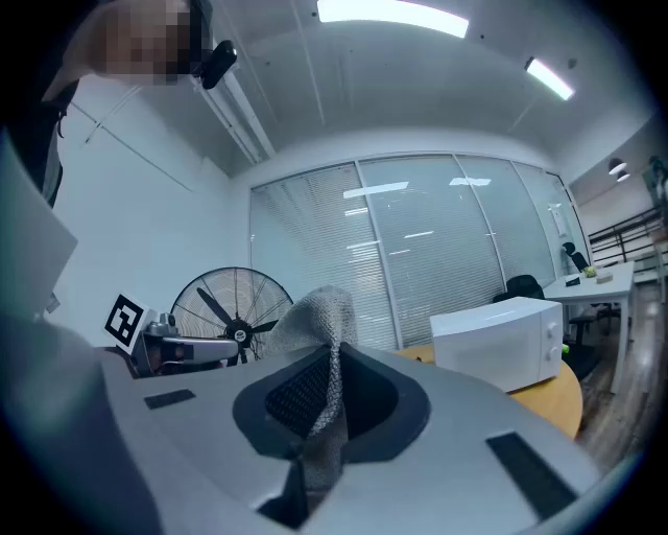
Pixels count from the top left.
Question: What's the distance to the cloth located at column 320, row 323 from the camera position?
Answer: 10.9 cm

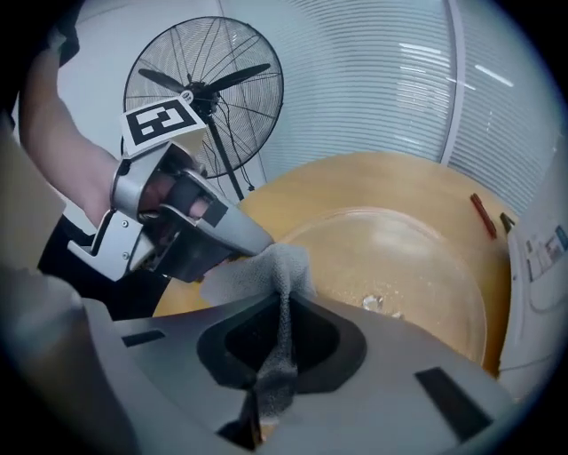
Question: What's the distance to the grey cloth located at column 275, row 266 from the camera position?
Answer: 11.1 cm

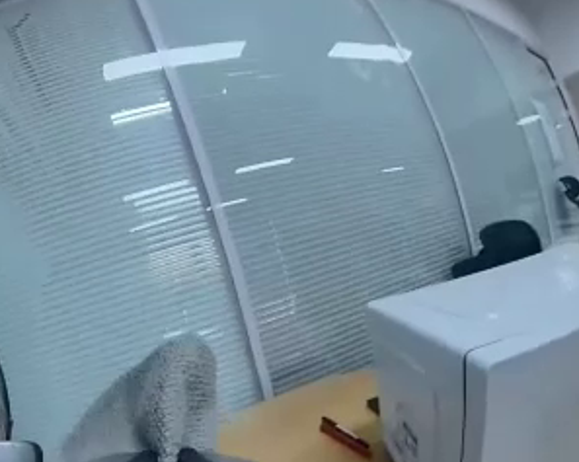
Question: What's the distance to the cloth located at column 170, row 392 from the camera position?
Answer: 9.2 cm

